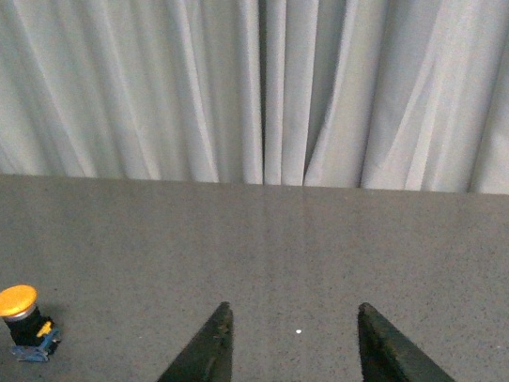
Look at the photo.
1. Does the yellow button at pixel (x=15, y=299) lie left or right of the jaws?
Left
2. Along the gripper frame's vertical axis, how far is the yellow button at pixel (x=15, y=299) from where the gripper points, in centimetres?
15.8 cm down
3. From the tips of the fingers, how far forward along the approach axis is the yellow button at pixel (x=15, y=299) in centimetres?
18.8 cm
